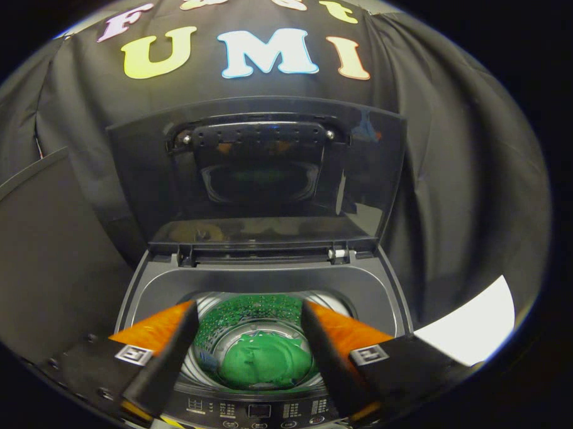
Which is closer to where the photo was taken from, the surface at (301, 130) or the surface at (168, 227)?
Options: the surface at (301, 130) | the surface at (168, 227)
the surface at (301, 130)
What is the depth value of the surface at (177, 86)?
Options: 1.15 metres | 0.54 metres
0.54 metres
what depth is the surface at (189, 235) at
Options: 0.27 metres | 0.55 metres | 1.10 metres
0.27 metres
